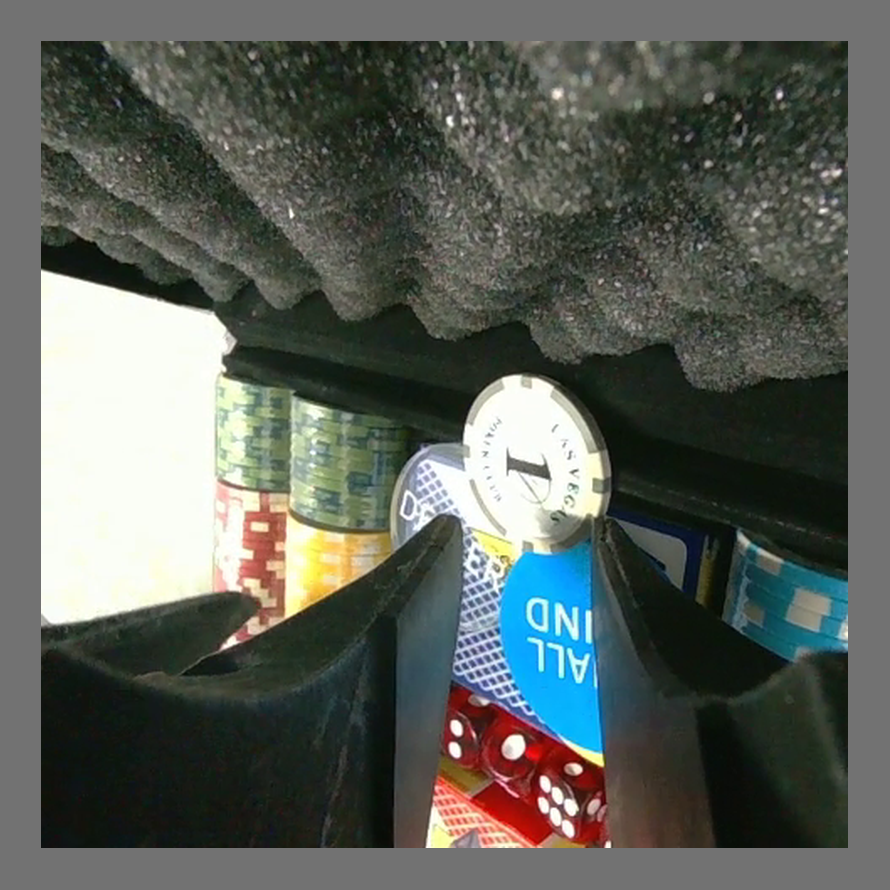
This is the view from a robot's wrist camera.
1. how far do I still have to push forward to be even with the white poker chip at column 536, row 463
approx. 1.6 centimeters
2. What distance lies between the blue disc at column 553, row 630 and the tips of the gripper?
approx. 3.0 centimeters
